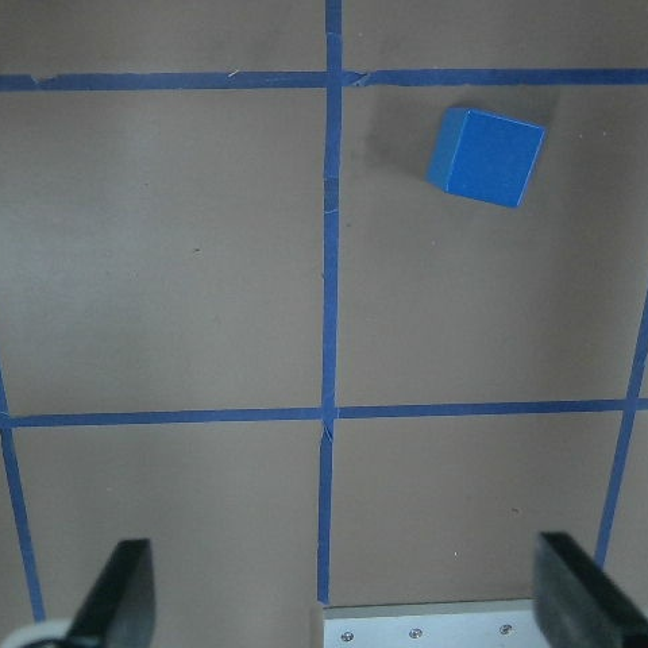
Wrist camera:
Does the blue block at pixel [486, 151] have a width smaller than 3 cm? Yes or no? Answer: no
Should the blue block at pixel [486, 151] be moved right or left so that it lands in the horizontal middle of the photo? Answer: left
